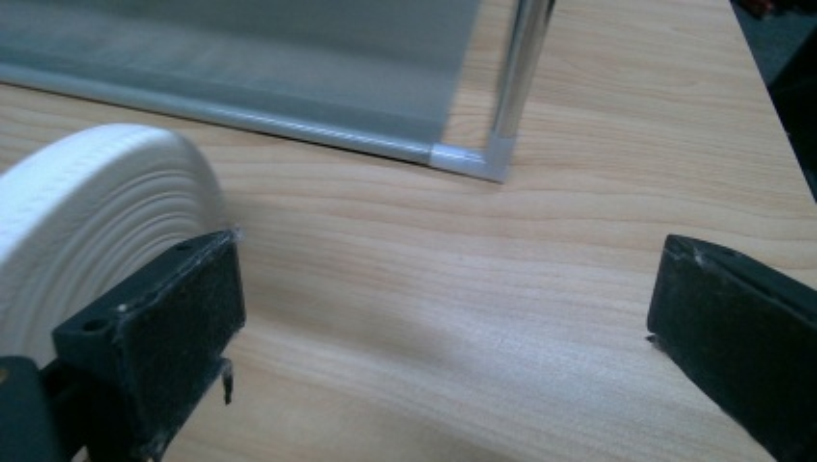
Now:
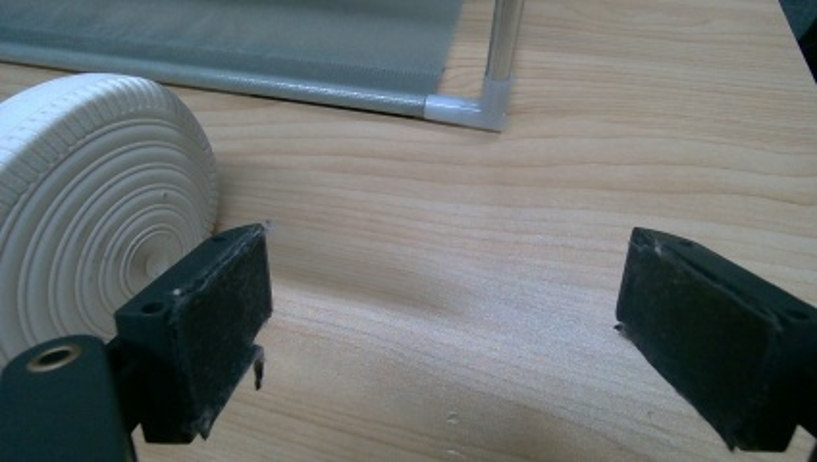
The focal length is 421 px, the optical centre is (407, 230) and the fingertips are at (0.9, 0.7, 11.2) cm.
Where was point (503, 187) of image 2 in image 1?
[505, 239]
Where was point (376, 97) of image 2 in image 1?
[384, 143]
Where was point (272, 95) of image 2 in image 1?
[279, 134]
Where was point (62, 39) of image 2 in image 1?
[65, 63]
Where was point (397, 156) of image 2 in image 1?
[402, 203]
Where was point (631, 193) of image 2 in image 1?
[627, 250]
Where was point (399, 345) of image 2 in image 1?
[401, 399]
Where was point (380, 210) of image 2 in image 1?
[384, 258]
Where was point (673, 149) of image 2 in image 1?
[665, 207]
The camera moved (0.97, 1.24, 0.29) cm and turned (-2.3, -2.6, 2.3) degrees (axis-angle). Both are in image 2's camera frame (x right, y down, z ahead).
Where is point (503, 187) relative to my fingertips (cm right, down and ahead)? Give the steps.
In image 1: (505, 239)
Lens distortion: small
Without the rotation = (505, 239) rotated by (2.3, 2.6, -2.3) degrees = (525, 218)
Shift in y = 218 - 187 = 31 px
Pixels from centre = 218 - 230 = -12 px
Depth = (focal length × move down - pixels from centre × move ahead) / shift = (421 × 1.24 - (-12) × 0.29) / 31 = (522.04 - (-3.48)) / 31 = 525.52 / 31 = 17.0 cm
Right of the camera = (x - centre x) × depth / focal length = (503 - 407) × 17.0 / 421 = 3.9 cm
Down from the camera = (y - centre y) × depth / focal length = (187 - 230) × 17.0 / 421 = -1.7 cm
Offset = (right, down, depth) - fingertips = (3.9, -1.7, 17.0) - (0.9, 0.7, 11.2) = (3.0, -2.4, 5.8) cm
Would closing now pinch that exact spot? no
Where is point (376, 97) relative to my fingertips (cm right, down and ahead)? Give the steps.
In image 1: (384, 143)
Lens distortion: small
Without the rotation = (384, 143) rotated by (2.3, 2.6, -2.3) degrees = (399, 126)
Shift in y = 126 - 97 = 29 px
Pixels from centre = 126 - 230 = -104 px
Depth = (focal length × move down - pixels from centre × move ahead) / shift = (421 × 1.24 - (-104) × 0.29) / 29 = (522.04 - (-30.16)) / 29 = 552.2 / 29 = 19.0 cm
Right of the camera = (x - centre x) × depth / focal length = (376 - 407) × 19.0 / 421 = -1.4 cm
Down from the camera = (y - centre y) × depth / focal length = (97 - 230) × 19.0 / 421 = -6.0 cm
Offset = (right, down, depth) - fingertips = (-1.4, -6.0, 19.0) - (0.9, 0.7, 11.2) = (-2.3, -6.7, 7.8) cm
Would closing now pinch that exact spot? no
